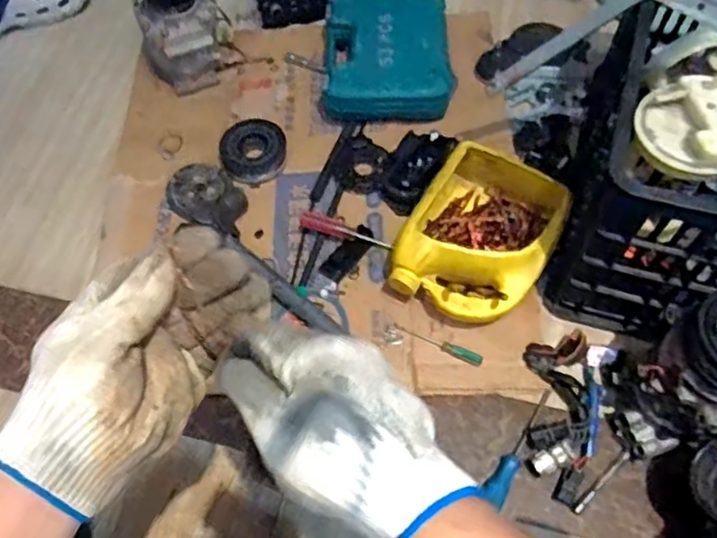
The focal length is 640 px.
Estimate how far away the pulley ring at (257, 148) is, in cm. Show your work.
Opposite edges: (218, 152), (286, 152)
Physical size across the view: about 10.6 cm
Apparent size = 286 - 218 = 68 px
Depth = focal length * physical size / apparent size = 640 * 10.6 / 68 = 99.8 cm
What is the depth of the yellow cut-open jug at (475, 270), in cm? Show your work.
Opposite edges: (516, 160), (440, 313)
Physical size across the view: about 22.6 cm
Apparent size = sqrt((516 - 440)^2 + (313 - 160)^2) = 171 px
Depth = focal length * physical size / apparent size = 640 * 22.6 / 171 = 84.6 cm
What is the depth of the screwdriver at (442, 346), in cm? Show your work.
Opposite edges: (393, 325), (482, 363)
Physical size across the view: about 12.6 cm
Apparent size = sqrt((482 - 393)^2 + (363 - 325)^2) = 97 px
Depth = focal length * physical size / apparent size = 640 * 12.6 / 97 = 83.1 cm
